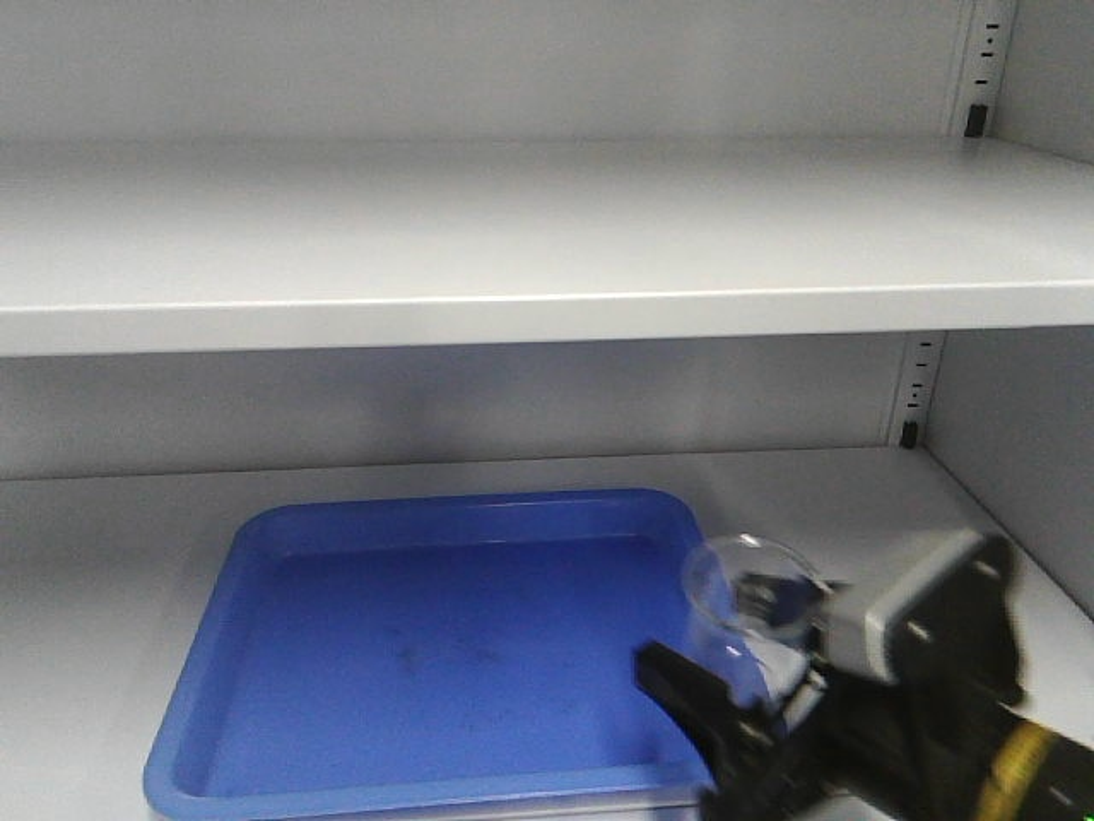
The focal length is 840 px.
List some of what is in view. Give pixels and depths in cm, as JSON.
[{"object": "blue plastic tray", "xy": [476, 652], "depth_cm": 53.8}, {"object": "black shelf support clip", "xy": [978, 115], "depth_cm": 65.6}, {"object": "black lower shelf clip", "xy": [910, 428], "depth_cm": 78.1}]
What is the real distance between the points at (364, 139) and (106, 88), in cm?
18.5
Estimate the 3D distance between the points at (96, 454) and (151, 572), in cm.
17.3
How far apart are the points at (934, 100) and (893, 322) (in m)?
0.419
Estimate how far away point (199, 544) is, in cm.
64.8
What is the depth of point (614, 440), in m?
0.772
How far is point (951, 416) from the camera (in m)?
0.735
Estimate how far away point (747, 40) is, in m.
0.636
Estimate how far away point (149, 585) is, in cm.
60.0
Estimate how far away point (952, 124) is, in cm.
66.3
